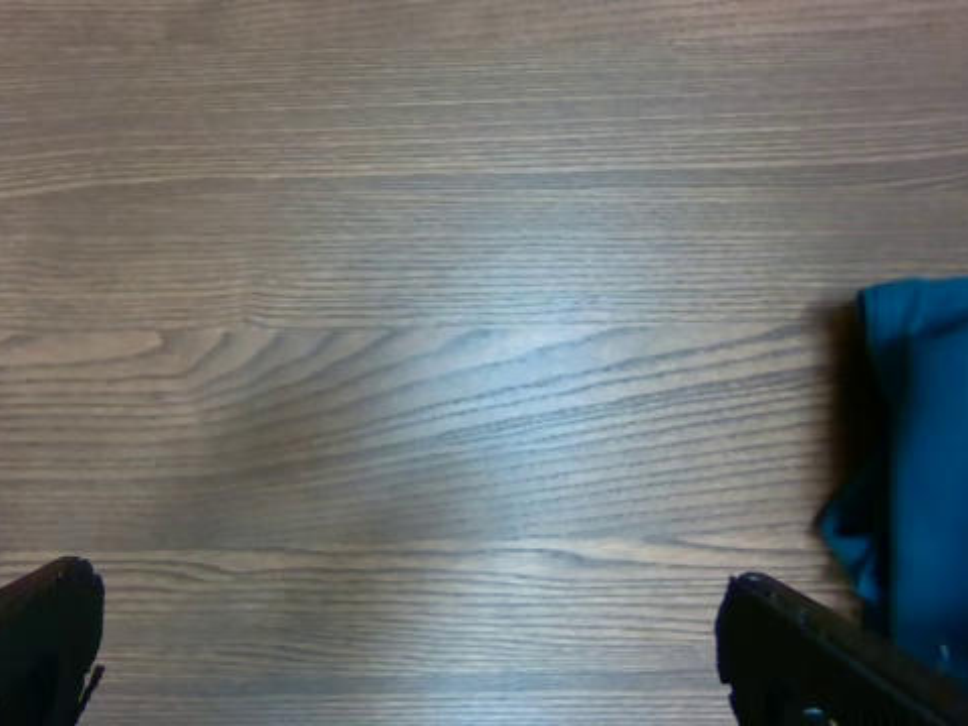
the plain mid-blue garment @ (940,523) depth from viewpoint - 12.9 inches
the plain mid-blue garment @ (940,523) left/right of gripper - right
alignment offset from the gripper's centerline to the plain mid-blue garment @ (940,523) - right 10.4 inches / down 5.7 inches
